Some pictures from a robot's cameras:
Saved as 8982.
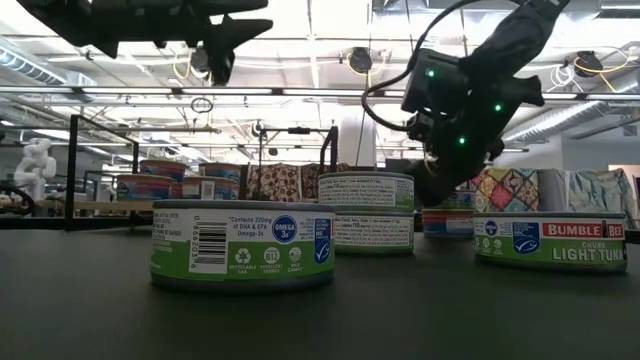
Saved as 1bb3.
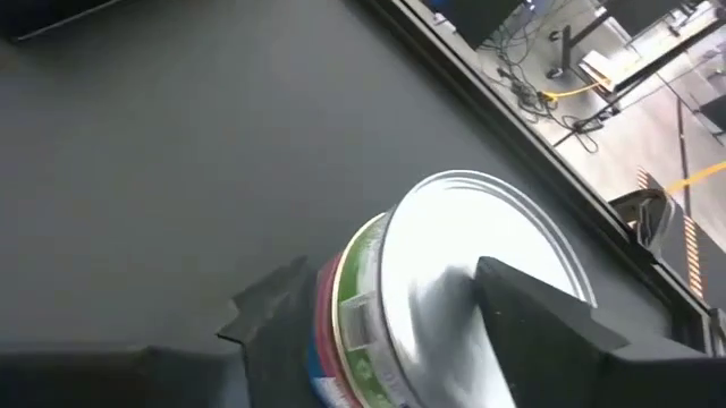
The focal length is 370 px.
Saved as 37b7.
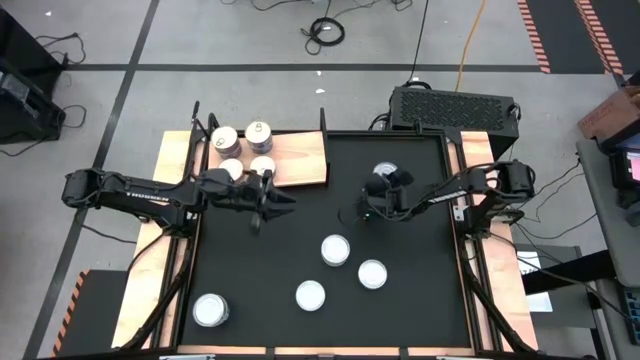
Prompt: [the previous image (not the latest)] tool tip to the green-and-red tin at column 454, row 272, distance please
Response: 16 mm

